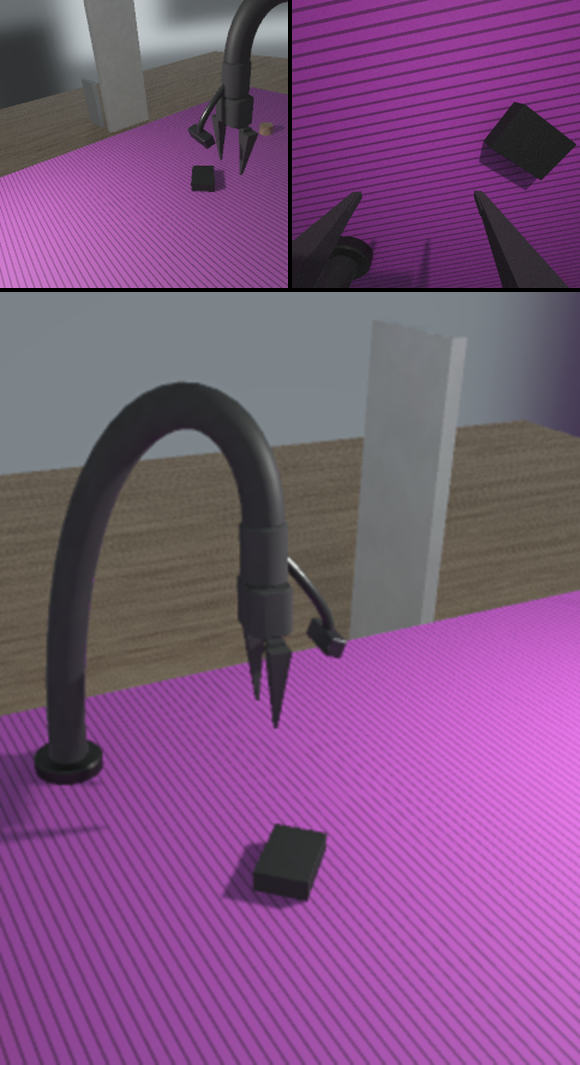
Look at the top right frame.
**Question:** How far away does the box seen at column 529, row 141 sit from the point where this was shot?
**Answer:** 204 millimetres

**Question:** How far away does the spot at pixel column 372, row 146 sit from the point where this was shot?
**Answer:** 225 millimetres

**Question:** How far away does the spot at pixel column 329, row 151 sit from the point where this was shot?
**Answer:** 225 millimetres

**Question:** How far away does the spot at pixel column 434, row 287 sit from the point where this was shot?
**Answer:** 344 millimetres

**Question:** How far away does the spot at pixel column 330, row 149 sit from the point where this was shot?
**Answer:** 224 millimetres

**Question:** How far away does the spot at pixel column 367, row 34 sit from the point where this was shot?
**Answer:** 179 millimetres

